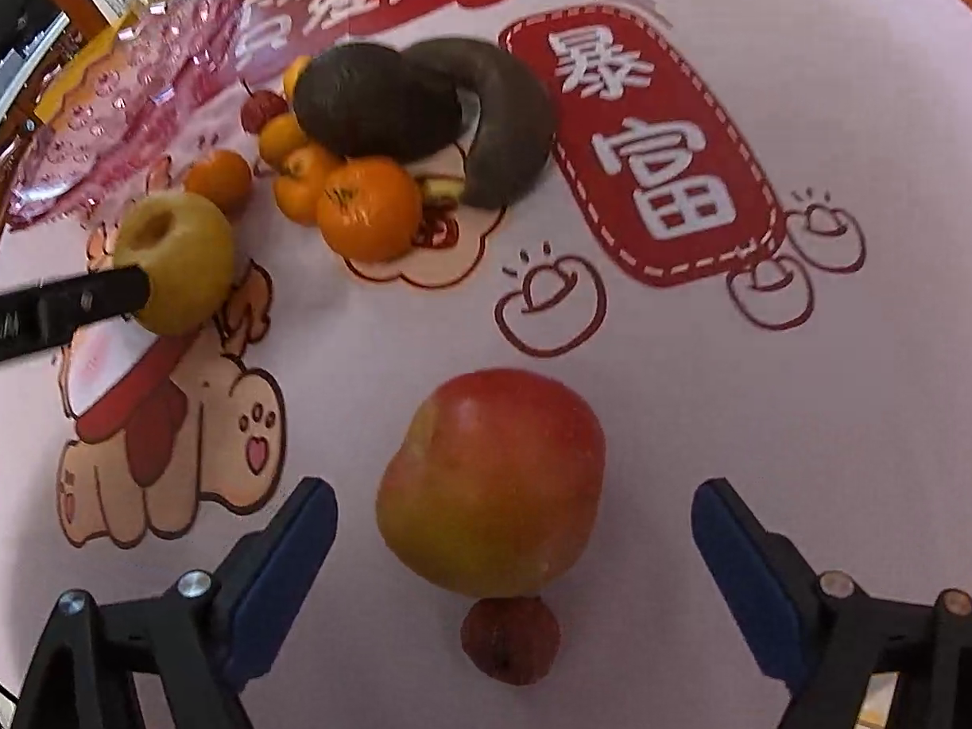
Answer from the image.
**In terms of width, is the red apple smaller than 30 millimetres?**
No.

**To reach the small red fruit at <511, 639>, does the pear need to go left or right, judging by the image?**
Right.

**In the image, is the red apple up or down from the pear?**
Down.

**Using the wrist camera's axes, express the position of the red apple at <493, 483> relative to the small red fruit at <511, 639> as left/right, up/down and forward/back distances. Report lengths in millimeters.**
Left: 4 millimetres / up: 56 millimetres / back: 15 millimetres.

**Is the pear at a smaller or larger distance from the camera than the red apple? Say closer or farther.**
Farther.

